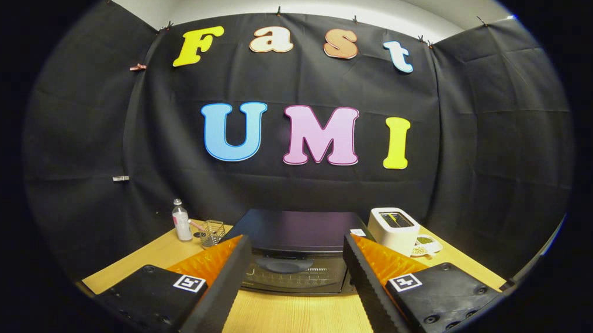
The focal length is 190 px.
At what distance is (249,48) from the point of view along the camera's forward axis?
81.0cm

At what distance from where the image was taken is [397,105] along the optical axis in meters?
0.917

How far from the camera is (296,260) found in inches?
12.34

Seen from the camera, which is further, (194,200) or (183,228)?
(194,200)

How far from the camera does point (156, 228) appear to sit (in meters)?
0.777

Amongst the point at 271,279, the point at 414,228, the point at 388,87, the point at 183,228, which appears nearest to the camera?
the point at 271,279

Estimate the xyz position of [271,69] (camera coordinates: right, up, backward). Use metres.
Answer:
(-0.127, 0.554, -0.837)

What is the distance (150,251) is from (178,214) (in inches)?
8.29

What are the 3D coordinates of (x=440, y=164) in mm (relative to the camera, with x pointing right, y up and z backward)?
(899, 2, -947)

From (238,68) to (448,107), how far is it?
4.312 feet

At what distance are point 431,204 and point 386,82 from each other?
90.6 cm

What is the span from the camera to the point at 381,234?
0.491 metres

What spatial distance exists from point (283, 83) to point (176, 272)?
0.942 m

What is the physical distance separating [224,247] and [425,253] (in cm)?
66.4

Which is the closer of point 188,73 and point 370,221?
point 370,221

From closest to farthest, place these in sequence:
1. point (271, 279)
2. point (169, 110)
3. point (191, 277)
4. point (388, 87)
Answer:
point (191, 277), point (271, 279), point (169, 110), point (388, 87)

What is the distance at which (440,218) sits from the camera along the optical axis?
0.912 metres

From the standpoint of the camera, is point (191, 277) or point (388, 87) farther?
point (388, 87)

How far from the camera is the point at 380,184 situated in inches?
36.20

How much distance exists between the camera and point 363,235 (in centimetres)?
37.6

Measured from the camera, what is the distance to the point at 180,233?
1.805 ft

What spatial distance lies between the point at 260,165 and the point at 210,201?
321 millimetres

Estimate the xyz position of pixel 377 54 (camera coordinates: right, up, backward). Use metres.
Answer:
(0.496, 0.777, -0.894)
